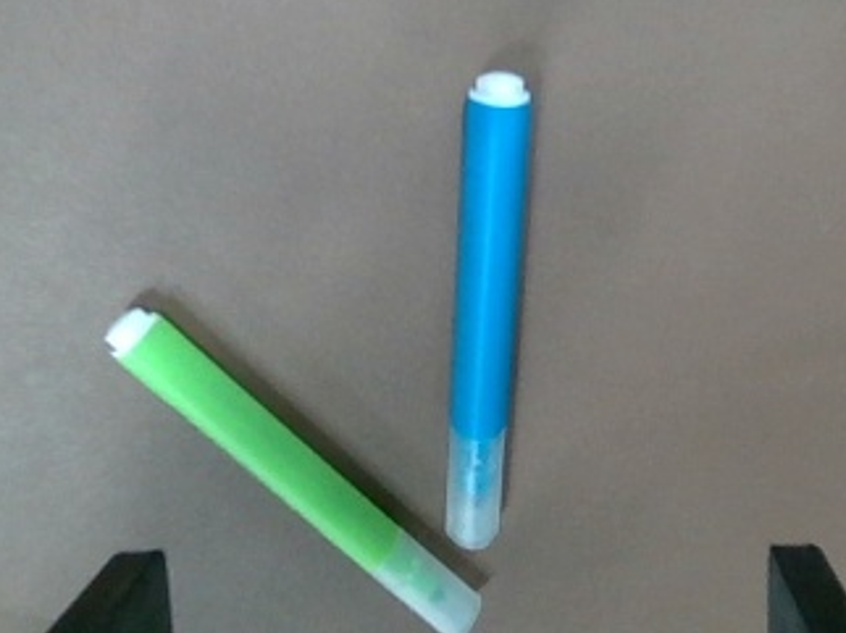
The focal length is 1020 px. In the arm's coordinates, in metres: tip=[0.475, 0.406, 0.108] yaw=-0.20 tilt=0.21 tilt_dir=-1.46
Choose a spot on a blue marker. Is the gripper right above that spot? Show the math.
Blue marker: pixel (484, 311)
Spot straight below the gripper: (463, 299)
Offset right in the image ≈ 0.005 m
Offset up in the image ≈ -0.003 m
Image right, in the arm's axes = (cos(yaw), sin(yaw)) = (cos(-0.20), sin(-0.20)) = (0.980, -0.199)
Image up, in the arm's axes = (-sin(yaw), cos(yaw)) = (0.199, 0.980)
Move = offset right · image right + offset up · image up = 0.005 · (0.980, -0.199) + (-0.003) · (0.199, 0.980) = (0.004, -0.004) m
Target = tip + move = (0.475, 0.406) + (0.004, -0.004) = (0.479, 0.402) m
Length of the move = √(0.004² + (-0.004)²) = 0.006 m
Lined up (within 0.02 m)? 0.006 < 0.02, so yes
